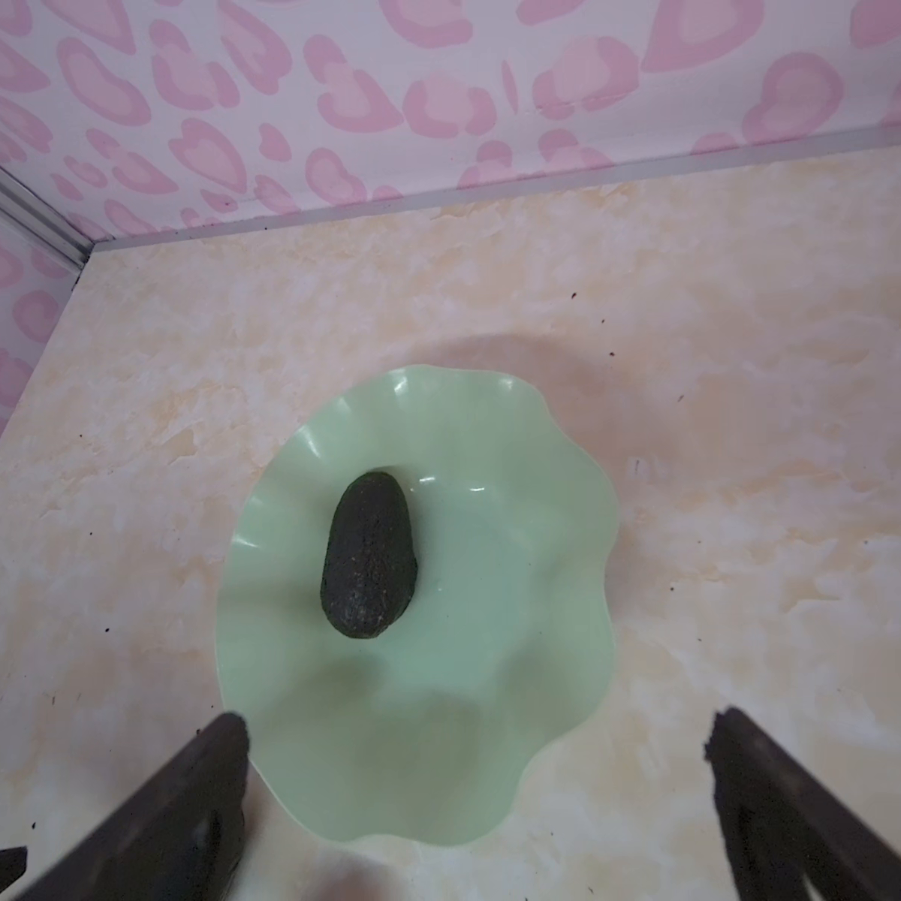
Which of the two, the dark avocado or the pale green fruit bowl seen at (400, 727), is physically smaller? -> dark avocado
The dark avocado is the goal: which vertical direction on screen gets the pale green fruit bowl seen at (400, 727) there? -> up
